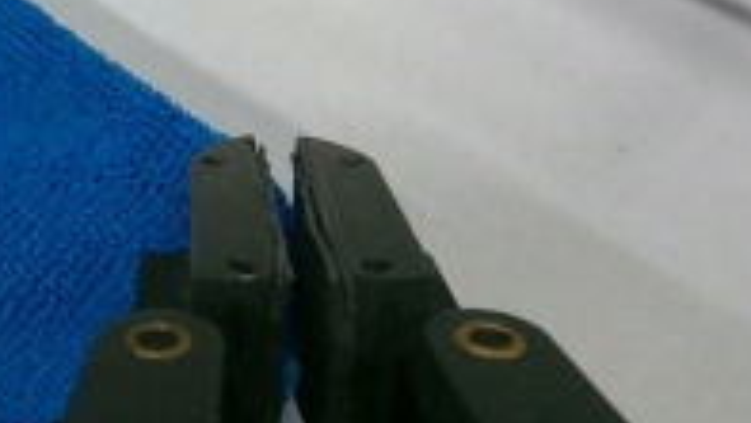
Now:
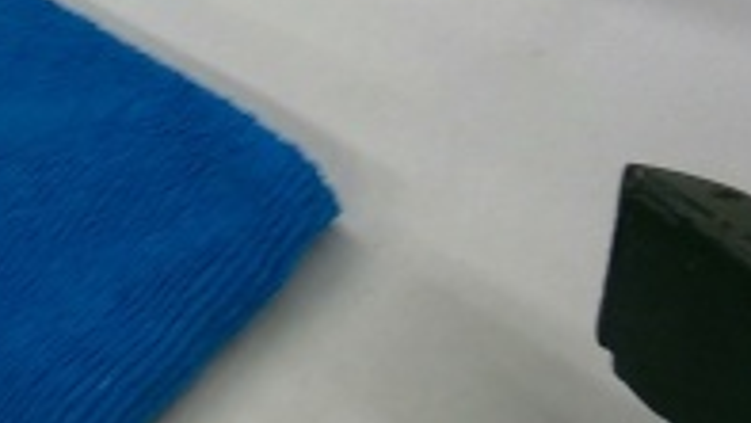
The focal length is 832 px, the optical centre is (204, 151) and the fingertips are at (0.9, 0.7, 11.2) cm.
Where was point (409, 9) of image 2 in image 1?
[464, 64]
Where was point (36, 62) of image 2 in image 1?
out of view
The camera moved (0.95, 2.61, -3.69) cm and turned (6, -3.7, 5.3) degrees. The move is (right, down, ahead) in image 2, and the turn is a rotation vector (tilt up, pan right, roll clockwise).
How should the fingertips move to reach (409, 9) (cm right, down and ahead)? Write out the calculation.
Same point in image 1: (464, 64)
Lens distortion: small
Without the rotation = (464, 64) rotated by (-6, 3.7, -5.3) degrees = (517, 124)
Parallax in y = 124 - 9 = 115 px
Pixels from centre = 124 - 151 = -27 px
Depth = (focal length * move down - pixels from centre * move ahead) / parallax = (832 * 2.61 - (-27) * (-3.69)) / 115 = (2171.52 - 99.63) / 115 = 2071.89 / 115 = 18.0 cm
Right of the camera = (x - centre x) * depth / focal length = (409 - 204) * 18.0 / 832 = 4.4 cm
Down from the camera = (y - centre y) * depth / focal length = (9 - 151) * 18.0 / 832 = -3.1 cm
From the fingertips = (right, down, depth) - fingertips = (4.4, -3.1, 18.0) - (0.9, 0.7, 11.2) = (3.5, -3.8, 6.8) cm
Would the fingertips close on that exact spot? no
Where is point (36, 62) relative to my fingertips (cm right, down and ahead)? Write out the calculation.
Same point in image 1: out of view, so can't triangulate
Depth: about 19.1 cm
Right of the camera = (x - centre x) * depth / focal length = (36 - 204) * 19.1 / 832 = -3.9 cm
Down from the camera = (y - centre y) * depth / focal length = (62 - 151) * 19.1 / 832 = -2.0 cm
From the fingertips = (right, down, depth) - fingertips = (-3.9, -2.0, 19.1) - (0.9, 0.7, 11.2) = (-4.8, -2.7, 7.9) cm
Would the fingertips close on that exact spot? no
